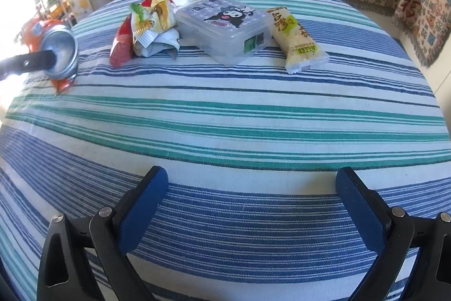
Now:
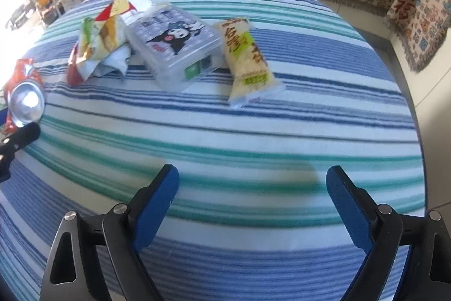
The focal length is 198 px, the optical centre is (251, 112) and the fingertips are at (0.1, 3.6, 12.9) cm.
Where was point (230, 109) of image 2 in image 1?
[285, 76]
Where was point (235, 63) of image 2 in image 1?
[286, 38]
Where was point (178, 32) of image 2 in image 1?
[233, 13]
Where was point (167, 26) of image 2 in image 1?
[220, 9]
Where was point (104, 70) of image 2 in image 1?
[152, 50]
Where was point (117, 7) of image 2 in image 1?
[157, 0]
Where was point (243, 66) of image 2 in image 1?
[294, 40]
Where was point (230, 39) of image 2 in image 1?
[277, 21]
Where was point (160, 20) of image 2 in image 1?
[210, 5]
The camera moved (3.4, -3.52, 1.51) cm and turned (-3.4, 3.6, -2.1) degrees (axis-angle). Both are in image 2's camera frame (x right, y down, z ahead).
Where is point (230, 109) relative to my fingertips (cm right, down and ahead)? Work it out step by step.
Match in image 1: (285, 76)
Lens distortion: small
With the camera's turn undone = (285, 76) rotated by (3.4, -3.6, 2.1) degrees = (274, 65)
Disparity in x = 274 - 230 = 44 px
Pixels from centre = 274 - 251 = 23 px
Depth = (focal length × move right - pixels from centre × move ahead) / disparity = (198 × 3.4 - 23 × 1.51) / 44 = (673.2 - 34.73) / 44 = 638.47 / 44 = 14.5 cm
Right of the camera = (x - centre x) × depth / focal length = (230 - 251) × 14.5 / 198 = -1.5 cm
Down from the camera = (y - centre y) × depth / focal length = (109 - 112) × 14.5 / 198 = -0.2 cm
Offset = (right, down, depth) - fingertips = (-1.5, -0.2, 14.5) - (0.1, 3.6, 12.9) = (-1.6, -3.8, 1.6) cm
If I closed now, would that point be between the fingertips? no
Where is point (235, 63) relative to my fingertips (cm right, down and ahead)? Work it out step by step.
Match in image 1: (286, 38)
Lens distortion: too large to triangulate
Depth by eye ≈ 13.8 cm
Right of the camera = (x - centre x) × depth / focal length = (235 - 251) × 13.8 / 198 = -1.1 cm
Down from the camera = (y - centre y) × depth / focal length = (63 - 112) × 13.8 / 198 = -3.4 cm
Offset = (right, down, depth) - fingertips = (-1.1, -3.4, 13.8) - (0.1, 3.6, 12.9) = (-1.2, -7.0, 0.9) cm
If I closed now, would that point be between the fingertips? no
